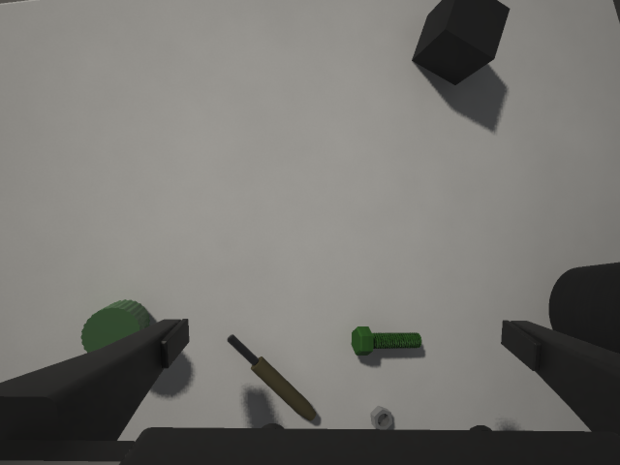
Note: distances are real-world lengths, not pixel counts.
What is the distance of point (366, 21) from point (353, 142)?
0.069m

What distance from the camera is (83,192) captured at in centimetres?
16.2

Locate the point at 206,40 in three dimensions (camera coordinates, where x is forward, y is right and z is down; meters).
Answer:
(0.180, -0.050, -0.093)

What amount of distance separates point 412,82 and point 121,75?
5.91 inches

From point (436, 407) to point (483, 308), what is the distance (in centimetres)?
6.2

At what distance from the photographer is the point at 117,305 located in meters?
0.147

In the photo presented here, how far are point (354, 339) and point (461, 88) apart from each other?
0.158m

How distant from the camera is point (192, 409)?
0.554 ft

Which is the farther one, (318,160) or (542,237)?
(542,237)

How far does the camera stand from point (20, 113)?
0.515ft

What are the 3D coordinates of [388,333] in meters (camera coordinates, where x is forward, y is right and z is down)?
(0.190, 0.040, 0.052)

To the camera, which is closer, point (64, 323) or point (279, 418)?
point (64, 323)

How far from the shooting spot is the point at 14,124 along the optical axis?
6.15 inches

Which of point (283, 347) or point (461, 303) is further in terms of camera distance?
point (461, 303)

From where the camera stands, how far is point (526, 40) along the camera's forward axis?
23.5cm

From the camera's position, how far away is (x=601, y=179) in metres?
0.245

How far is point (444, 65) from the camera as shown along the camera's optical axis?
20.5cm
